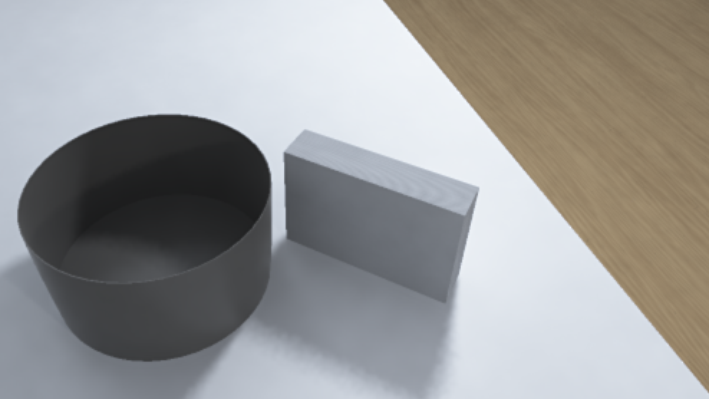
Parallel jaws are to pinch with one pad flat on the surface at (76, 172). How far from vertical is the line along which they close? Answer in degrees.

88

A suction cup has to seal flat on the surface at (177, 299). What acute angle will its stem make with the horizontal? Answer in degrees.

2

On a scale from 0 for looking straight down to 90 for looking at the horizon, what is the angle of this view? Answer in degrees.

47

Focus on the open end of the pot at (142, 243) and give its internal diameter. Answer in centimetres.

24

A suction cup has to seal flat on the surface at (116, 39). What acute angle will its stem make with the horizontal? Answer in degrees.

90

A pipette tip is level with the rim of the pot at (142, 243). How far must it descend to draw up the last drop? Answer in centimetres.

12

